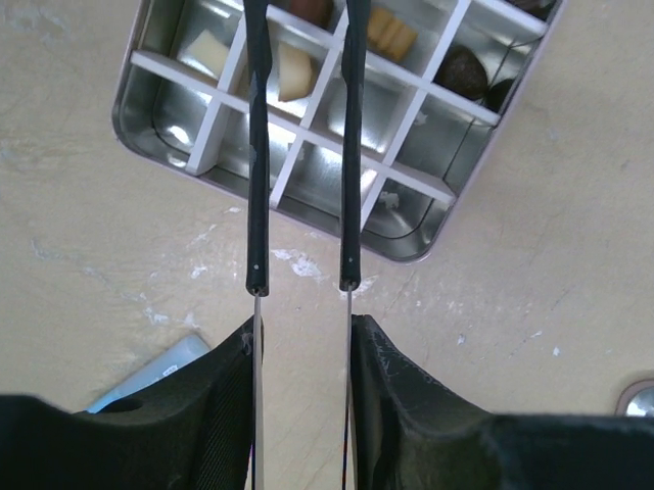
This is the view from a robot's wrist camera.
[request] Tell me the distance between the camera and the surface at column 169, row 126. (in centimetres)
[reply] 27.0 cm
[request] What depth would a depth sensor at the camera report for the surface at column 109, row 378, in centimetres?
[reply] 33.5 cm
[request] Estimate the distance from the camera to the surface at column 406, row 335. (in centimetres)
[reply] 31.5 cm
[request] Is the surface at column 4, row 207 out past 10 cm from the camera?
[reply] Yes
